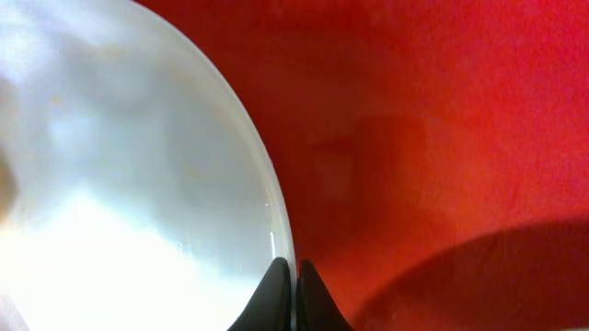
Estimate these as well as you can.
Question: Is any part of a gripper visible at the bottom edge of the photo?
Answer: Yes, dark tips are visible.

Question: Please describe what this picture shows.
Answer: The picture shows a close view of a white, round-edged object resembling a plate beside a red surface, with dark gripper tips at the bottom edge.

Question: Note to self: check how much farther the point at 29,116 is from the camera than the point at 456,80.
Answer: 1.5 inches.

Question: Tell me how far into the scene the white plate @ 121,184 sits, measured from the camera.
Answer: 5.0 inches.

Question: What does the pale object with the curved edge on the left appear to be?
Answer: It appears to be a white plate.

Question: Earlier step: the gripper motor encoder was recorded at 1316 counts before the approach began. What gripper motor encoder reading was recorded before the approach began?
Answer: The recorded gripper motor encoder reading was 1316 counts.

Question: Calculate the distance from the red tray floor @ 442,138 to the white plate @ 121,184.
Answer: 5.0 inches.

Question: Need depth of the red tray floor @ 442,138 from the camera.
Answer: 3.9 inches.

